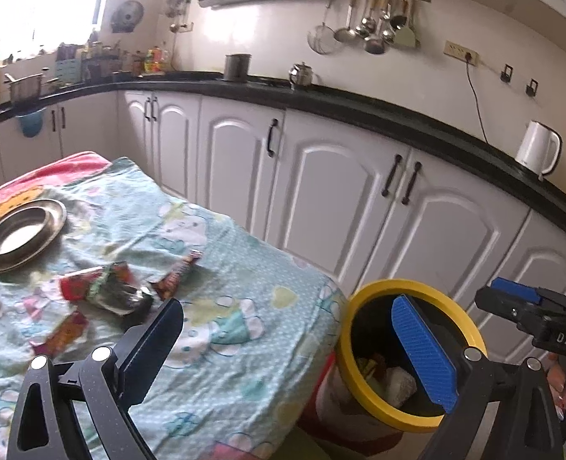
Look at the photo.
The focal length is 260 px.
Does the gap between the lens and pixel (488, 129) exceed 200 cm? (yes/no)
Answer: No
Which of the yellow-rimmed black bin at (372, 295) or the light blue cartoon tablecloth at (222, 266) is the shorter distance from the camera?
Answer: I'd say the light blue cartoon tablecloth.
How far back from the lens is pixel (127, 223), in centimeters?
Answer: 34.7 cm from the camera.
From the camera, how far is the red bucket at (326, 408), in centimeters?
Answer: The red bucket at (326, 408) sits about 39.2 cm away.
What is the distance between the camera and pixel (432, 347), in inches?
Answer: Roughly 2.9 in from the viewpoint.
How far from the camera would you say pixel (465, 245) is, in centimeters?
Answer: That's 60.3 cm.
